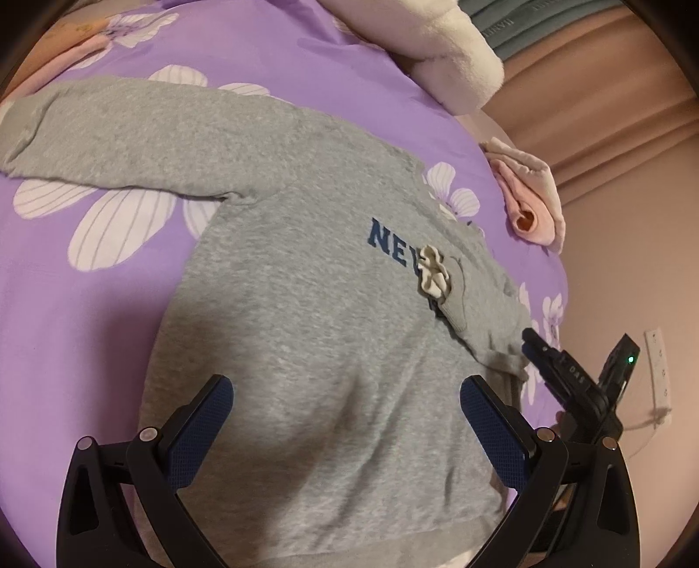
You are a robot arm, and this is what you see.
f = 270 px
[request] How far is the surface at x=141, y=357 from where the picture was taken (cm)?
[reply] 10.4cm
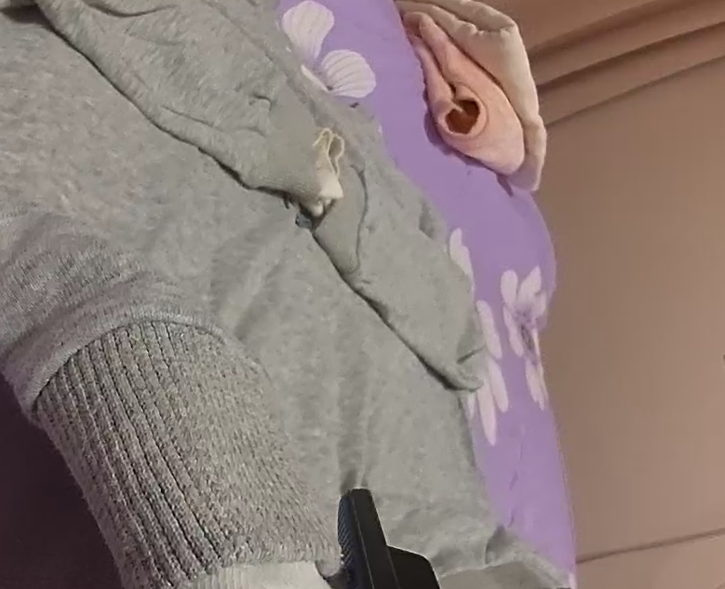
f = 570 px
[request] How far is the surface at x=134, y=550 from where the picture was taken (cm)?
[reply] 6.5cm
